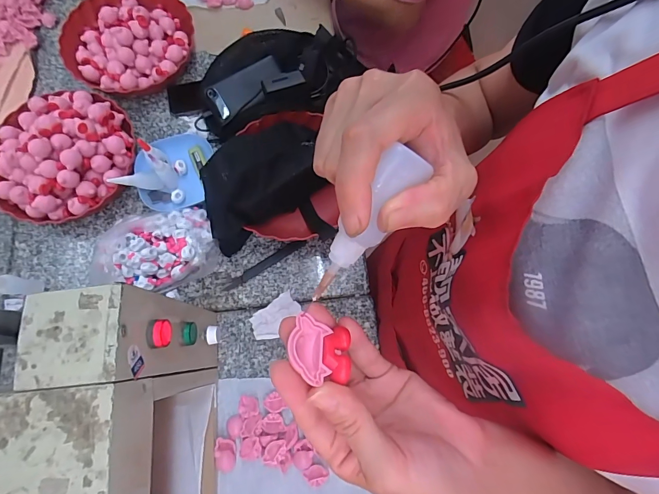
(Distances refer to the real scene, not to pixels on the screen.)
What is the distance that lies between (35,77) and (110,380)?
2.378ft

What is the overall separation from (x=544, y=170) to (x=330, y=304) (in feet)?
1.435

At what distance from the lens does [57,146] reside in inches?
22.90

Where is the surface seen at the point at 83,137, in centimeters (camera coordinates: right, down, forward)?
(-40.1, -17.9, 58.8)

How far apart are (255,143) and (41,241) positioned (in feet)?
1.362

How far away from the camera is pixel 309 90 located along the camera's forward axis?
2.120ft

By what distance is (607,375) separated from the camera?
0.186 metres

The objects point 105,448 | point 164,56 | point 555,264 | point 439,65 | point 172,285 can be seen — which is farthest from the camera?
point 439,65

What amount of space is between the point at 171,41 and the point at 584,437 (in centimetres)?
83.5

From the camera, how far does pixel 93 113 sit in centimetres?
60.1

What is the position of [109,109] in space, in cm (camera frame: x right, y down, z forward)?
(-38.2, -23.9, 62.8)

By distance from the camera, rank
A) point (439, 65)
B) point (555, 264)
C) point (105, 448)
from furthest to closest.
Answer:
point (439, 65)
point (105, 448)
point (555, 264)

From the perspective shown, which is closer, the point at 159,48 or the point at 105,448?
the point at 105,448

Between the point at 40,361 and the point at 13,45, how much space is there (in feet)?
2.530

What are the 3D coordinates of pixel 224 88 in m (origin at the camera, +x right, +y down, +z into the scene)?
(-0.191, -0.289, 0.657)

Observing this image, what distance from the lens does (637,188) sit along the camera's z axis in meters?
0.180

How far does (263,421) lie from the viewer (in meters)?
0.535

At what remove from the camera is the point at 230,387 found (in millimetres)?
558

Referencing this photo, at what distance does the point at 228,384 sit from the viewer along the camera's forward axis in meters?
0.559

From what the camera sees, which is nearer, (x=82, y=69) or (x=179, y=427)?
(x=179, y=427)

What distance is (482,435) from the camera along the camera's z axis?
0.203m

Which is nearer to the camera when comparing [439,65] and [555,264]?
[555,264]

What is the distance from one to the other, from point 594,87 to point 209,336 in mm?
494
